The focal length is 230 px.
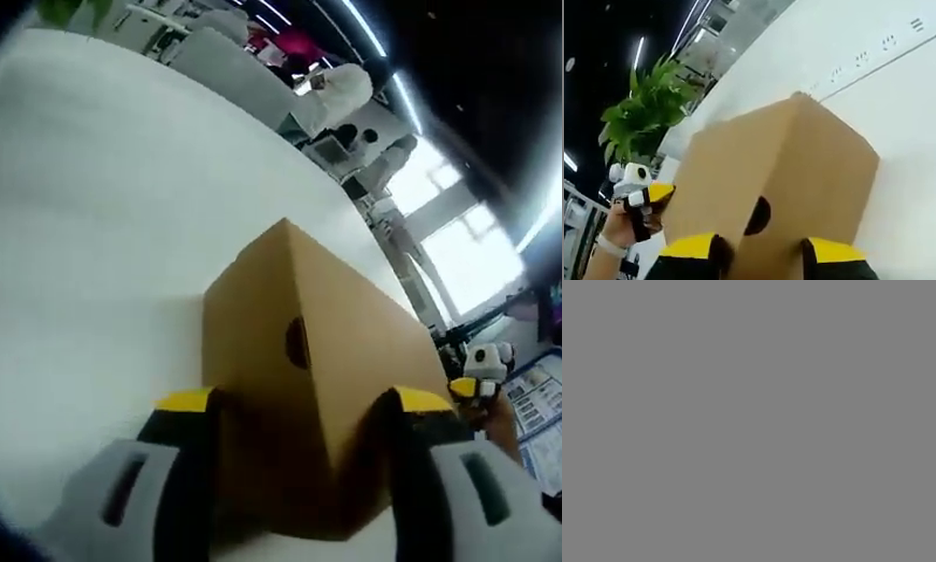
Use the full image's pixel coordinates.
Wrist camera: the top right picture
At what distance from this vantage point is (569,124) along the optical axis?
9.851 ft

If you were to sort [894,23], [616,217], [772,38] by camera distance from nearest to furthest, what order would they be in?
1. [894,23]
2. [616,217]
3. [772,38]

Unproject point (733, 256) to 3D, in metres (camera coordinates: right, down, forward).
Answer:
(-0.008, 0.057, 0.099)

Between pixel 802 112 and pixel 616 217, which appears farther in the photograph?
pixel 616 217

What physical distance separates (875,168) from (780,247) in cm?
10.1

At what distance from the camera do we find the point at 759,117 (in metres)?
0.160

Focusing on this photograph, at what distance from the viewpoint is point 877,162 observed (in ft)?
0.525

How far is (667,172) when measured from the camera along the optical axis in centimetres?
119.6

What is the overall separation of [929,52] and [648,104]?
641mm

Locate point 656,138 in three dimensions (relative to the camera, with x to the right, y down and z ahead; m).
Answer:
(-0.280, -0.004, 0.634)

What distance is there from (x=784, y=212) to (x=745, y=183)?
2.9cm

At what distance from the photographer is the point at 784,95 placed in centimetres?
39.8

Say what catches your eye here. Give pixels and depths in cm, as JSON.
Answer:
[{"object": "box", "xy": [795, 162], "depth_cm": 12.2}, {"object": "white power strip", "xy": [883, 48], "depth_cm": 22.1}, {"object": "green plant", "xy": [644, 107], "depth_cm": 58.8}]

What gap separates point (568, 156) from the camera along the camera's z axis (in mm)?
3135

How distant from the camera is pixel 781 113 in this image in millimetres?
134

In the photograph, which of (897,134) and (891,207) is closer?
(891,207)

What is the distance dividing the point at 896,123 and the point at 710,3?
584.5 cm

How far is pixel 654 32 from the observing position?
4825 millimetres
